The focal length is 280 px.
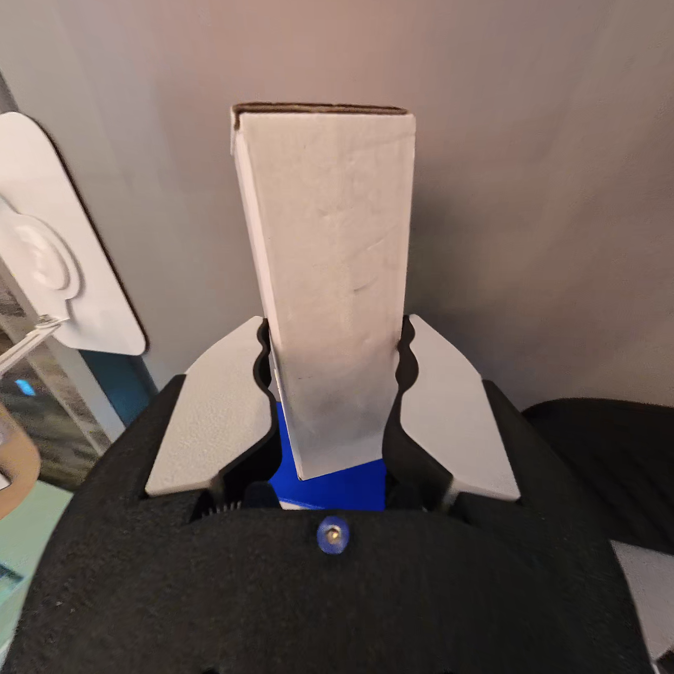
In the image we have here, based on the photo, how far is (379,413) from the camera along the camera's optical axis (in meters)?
0.14

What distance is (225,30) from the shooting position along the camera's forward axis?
0.519ft

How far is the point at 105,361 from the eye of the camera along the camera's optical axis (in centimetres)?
36.3

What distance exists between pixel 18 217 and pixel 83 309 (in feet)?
0.32

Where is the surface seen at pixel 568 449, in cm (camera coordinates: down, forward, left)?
(7.8, 19.8, -16.2)

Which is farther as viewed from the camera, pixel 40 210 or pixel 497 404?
pixel 40 210

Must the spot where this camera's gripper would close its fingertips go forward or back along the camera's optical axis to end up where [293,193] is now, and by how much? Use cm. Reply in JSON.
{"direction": "back", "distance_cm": 5.8}

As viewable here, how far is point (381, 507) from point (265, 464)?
0.13m

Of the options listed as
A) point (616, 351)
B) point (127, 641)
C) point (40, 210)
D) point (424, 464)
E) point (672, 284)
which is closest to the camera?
point (127, 641)

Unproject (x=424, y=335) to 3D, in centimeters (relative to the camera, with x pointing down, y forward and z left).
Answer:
(-0.1, 11.0, -3.4)

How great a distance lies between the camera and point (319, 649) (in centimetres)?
3.8

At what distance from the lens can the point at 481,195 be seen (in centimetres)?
15.8

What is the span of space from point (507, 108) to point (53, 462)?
4.73 meters

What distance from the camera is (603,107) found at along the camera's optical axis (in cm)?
12.8

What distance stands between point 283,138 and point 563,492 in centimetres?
11.1

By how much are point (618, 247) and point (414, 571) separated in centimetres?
19.3

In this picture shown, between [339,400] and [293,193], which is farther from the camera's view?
[339,400]

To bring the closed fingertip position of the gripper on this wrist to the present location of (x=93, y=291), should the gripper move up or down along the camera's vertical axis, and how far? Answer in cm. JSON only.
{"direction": "up", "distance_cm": 4.0}

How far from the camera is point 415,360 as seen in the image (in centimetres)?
9.8

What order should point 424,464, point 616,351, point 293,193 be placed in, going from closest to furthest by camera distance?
point 424,464, point 293,193, point 616,351

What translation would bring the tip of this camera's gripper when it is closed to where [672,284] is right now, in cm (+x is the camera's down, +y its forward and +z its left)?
(-2.0, 0.7, -18.1)

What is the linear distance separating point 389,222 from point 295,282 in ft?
0.13

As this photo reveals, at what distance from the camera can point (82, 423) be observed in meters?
2.36

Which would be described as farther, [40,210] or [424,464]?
[40,210]

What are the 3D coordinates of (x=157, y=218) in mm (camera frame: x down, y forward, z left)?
(-97, 233, 147)

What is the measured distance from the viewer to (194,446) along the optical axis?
0.07 m

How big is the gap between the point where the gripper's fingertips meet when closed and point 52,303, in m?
0.38
